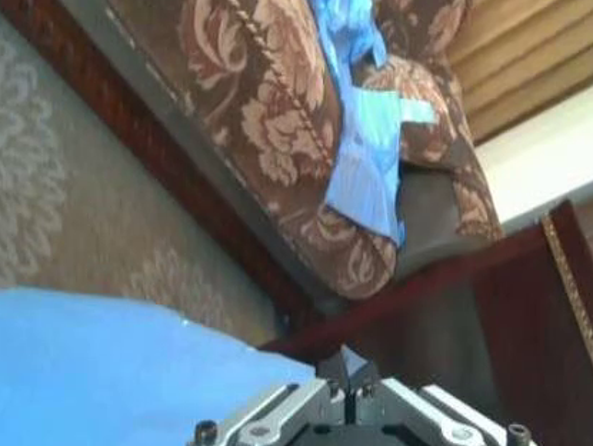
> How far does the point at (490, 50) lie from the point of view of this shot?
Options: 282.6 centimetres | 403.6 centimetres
282.6 centimetres
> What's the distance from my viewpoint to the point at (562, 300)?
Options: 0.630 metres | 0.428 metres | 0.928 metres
0.630 metres
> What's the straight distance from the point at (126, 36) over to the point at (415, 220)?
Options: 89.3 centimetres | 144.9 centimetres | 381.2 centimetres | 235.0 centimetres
89.3 centimetres
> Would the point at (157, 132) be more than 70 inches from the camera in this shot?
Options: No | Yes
No
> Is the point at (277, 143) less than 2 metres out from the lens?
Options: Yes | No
Yes
